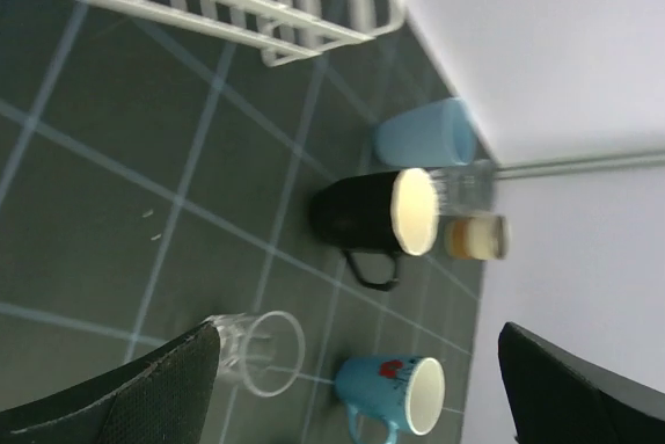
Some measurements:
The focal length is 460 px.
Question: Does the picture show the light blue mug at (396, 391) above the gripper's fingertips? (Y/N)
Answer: N.

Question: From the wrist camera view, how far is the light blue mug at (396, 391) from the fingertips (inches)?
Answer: My estimate: 12.7 inches.

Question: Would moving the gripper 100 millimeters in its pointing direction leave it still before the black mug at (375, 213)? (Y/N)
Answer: Y

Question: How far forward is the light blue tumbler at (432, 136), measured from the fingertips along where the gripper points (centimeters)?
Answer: 37.9 centimeters in the pointing direction.

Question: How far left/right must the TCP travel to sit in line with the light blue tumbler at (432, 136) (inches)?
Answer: Roughly 3.2 inches to the right.

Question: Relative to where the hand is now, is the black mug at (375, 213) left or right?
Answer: Right.

